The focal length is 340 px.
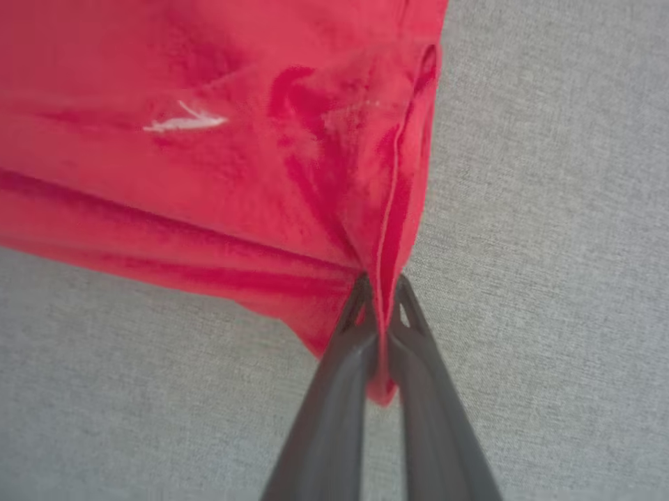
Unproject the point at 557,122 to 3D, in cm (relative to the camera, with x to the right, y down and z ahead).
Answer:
(10.1, -5.8, 14.5)

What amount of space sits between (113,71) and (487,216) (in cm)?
16.2

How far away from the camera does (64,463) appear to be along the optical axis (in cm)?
16.4

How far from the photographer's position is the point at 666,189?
144 mm

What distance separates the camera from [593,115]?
0.145m

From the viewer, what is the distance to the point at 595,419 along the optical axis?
14.5cm

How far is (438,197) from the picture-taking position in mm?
145

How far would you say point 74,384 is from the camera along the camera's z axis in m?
0.159

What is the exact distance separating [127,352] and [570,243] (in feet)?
0.656

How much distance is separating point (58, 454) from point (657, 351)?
0.922ft

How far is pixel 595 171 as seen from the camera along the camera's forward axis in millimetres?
144

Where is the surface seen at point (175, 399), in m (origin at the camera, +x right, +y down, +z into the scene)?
(-0.068, 0.065, 0.156)

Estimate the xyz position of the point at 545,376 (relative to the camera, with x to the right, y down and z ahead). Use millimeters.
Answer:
(94, 56, 145)

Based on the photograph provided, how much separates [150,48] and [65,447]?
0.581 feet

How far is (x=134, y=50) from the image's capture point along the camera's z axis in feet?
0.454

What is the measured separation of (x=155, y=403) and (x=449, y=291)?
13.7 cm

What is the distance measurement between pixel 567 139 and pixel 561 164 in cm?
1.2

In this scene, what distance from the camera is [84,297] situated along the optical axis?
0.155 metres
